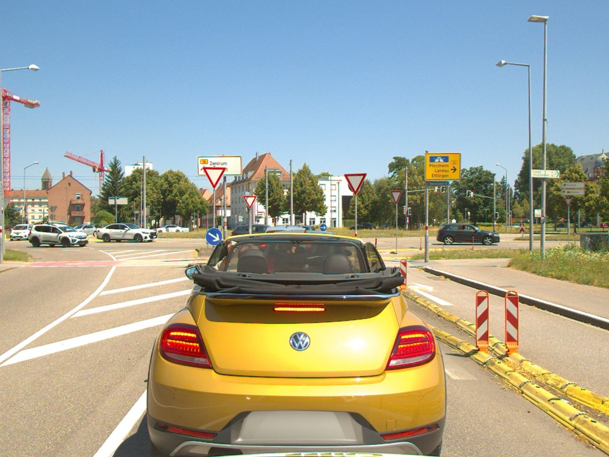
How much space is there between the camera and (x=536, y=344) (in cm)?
741

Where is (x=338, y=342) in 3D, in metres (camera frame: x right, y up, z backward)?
(0.18, -0.58, -3.30)

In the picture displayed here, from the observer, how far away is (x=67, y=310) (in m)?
11.5

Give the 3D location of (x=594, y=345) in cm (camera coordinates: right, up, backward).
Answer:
(388, -149, -825)

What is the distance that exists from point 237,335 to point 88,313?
27.8 ft

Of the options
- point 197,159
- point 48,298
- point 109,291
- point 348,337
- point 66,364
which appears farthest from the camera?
point 197,159

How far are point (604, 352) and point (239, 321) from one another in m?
5.99

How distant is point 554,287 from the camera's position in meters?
14.1

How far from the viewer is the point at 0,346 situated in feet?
26.5

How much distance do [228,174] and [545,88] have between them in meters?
12.4

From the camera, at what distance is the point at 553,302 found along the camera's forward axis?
39.0 ft

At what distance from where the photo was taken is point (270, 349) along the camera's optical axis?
3.29 meters

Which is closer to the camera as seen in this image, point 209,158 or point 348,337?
point 348,337

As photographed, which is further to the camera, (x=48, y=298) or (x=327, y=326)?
(x=48, y=298)

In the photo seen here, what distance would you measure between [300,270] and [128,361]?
3.15 m

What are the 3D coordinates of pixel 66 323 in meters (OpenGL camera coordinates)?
(-3.80, -1.44, -9.79)

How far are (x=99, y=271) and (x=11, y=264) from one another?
7327 mm

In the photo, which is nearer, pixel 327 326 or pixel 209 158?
pixel 327 326

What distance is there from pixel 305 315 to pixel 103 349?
16.4ft

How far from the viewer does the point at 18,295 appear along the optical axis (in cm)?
1452

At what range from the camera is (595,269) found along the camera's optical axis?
1583cm

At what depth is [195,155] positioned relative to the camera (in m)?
25.2

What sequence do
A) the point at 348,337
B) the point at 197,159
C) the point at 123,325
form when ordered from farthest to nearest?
the point at 197,159, the point at 123,325, the point at 348,337
